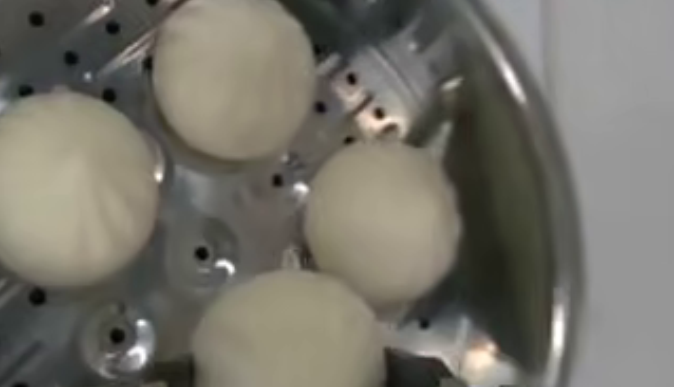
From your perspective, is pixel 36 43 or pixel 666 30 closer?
pixel 36 43

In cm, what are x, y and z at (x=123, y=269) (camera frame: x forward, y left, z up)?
(28.0, 8.9, -3.1)

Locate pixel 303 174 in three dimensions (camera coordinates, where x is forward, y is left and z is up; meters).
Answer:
(0.322, 0.017, 0.009)

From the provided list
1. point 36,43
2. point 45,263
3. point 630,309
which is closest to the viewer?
point 45,263

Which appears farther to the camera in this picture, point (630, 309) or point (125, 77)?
point (630, 309)

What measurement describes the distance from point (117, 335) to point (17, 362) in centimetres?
4.0

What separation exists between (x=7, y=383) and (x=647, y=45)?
0.542m

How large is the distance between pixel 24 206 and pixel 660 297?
48.2 cm

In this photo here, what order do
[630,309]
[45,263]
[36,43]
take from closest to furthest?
[45,263], [36,43], [630,309]

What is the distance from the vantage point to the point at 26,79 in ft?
0.932

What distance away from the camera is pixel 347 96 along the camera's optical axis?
0.335 meters

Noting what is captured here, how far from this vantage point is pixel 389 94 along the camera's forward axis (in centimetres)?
34.0

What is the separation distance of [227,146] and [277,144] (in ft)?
0.075

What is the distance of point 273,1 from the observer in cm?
30.6

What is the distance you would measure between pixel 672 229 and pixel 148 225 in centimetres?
44.5

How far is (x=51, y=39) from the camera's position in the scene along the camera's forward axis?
292 mm

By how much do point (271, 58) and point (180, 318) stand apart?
115mm

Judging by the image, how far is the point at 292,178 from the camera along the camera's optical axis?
12.57 inches

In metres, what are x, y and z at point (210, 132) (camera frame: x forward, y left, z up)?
(0.285, 0.053, 0.025)

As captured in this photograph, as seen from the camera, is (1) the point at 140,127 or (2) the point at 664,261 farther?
(2) the point at 664,261

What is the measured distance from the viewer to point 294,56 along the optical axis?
0.296 meters

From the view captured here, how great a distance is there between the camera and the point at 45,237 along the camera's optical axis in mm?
242

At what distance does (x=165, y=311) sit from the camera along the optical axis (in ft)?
0.935
